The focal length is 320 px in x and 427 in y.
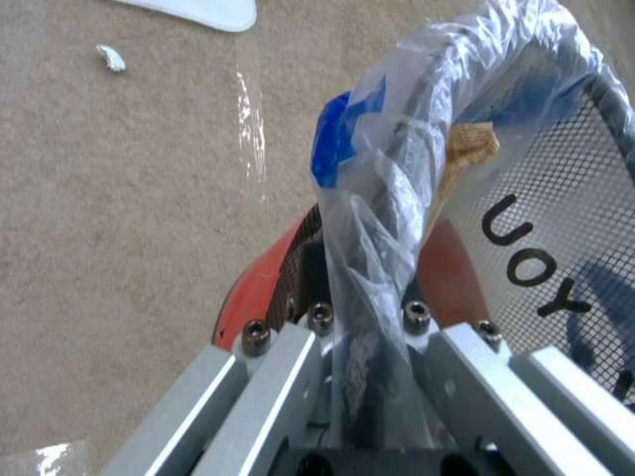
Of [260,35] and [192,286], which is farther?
[260,35]

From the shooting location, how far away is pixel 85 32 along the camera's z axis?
0.439 m

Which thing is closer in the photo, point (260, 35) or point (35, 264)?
point (35, 264)

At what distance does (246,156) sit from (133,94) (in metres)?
0.165

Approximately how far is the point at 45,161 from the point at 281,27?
1.334 ft

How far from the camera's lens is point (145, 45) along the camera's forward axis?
47.2cm

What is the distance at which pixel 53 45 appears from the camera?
1.367 ft

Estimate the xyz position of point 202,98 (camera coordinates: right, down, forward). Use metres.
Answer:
(-0.174, -0.156, 0.490)

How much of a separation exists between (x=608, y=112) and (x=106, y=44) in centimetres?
54.6

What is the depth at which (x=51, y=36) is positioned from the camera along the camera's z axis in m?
0.418

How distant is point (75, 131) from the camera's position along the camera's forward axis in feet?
1.315

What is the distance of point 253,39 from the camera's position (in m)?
0.565

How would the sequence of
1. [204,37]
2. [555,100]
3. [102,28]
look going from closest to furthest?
1. [555,100]
2. [102,28]
3. [204,37]

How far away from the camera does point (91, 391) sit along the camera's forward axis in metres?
0.341

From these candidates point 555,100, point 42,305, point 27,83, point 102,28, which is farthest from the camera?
point 102,28

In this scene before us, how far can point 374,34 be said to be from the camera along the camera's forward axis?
28.35 inches

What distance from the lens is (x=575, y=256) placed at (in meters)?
0.185

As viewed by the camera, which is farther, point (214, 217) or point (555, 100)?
point (214, 217)

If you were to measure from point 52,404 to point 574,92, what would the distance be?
462mm

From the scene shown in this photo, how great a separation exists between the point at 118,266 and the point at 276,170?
241 millimetres

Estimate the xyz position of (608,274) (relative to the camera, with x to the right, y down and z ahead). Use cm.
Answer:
(16.1, 1.6, 17.7)

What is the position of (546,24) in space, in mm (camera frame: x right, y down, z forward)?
(94, -65, 132)

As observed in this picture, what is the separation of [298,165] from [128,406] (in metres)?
0.342
